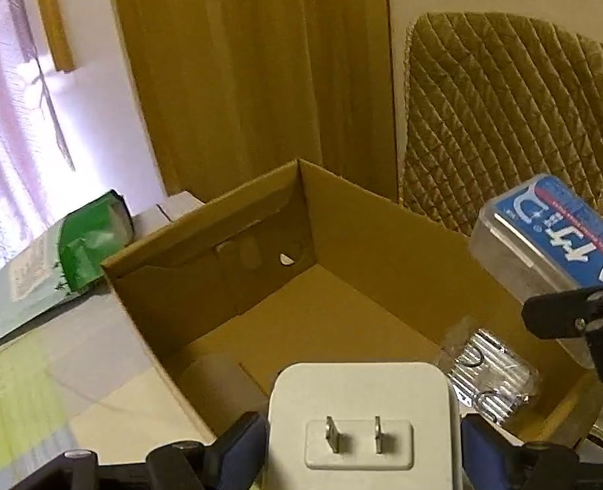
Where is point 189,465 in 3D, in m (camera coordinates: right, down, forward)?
(-0.023, 0.043, 0.091)

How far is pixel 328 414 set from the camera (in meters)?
0.136

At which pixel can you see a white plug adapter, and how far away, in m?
[361, 458], 0.125 m

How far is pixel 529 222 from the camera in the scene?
0.635 feet

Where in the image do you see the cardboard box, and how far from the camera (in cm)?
[217, 270], 45.7 cm

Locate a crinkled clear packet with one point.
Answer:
(486,370)

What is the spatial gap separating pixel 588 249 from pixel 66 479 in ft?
0.664

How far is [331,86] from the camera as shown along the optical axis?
2.797 ft

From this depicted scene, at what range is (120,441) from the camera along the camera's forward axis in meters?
0.392

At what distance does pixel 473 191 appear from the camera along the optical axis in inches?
31.43

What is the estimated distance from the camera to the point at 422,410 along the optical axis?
0.434 ft

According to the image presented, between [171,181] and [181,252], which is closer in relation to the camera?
[181,252]

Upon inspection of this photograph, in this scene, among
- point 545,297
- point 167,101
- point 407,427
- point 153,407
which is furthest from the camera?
point 167,101

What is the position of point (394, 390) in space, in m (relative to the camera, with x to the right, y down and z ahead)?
(0.027, 0.042, 0.138)

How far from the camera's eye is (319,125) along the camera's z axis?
0.871 m

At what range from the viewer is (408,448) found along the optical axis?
4.90 inches

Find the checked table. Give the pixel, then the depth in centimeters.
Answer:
(11, 410), 43.7 centimeters

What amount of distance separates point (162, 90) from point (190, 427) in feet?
1.522

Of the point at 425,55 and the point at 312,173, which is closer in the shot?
the point at 312,173

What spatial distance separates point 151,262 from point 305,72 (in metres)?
0.511

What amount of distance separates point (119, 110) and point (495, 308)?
0.644m
